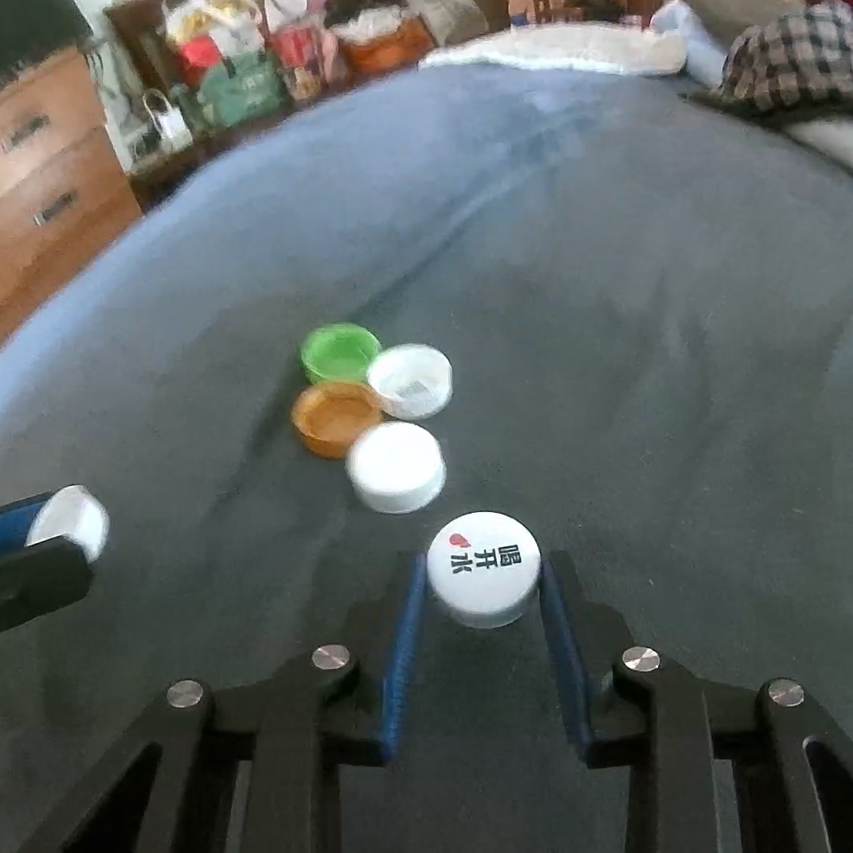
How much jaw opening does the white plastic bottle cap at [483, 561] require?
~2.6 centimeters

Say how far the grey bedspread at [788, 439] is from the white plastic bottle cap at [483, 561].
~12.4 centimeters

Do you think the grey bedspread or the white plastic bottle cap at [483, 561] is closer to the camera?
the white plastic bottle cap

